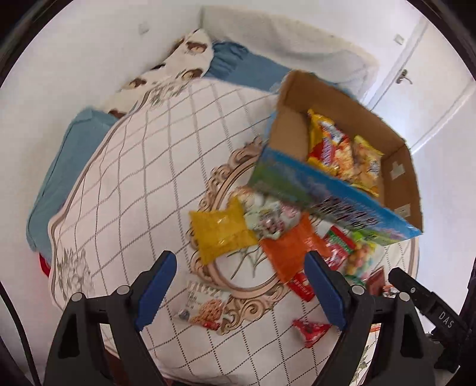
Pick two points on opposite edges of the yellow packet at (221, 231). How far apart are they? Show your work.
Physical size ≈ 7.1 cm
Endpoints: (213, 210), (230, 252)
Apparent size = √((230 − 213)² + (252 − 210)²) = 45 px
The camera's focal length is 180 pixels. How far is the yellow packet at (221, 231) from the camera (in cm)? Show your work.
Distance = focal length × physical size / apparent size = 180 × 7.1 / 45 = 28.4 cm
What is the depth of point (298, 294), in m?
0.265
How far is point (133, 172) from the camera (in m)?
0.309
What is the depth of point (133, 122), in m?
0.362
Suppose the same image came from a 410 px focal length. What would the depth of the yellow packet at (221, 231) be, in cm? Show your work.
Distance = focal length × physical size / apparent size = 410 × 7.1 / 45 = 64.7 cm
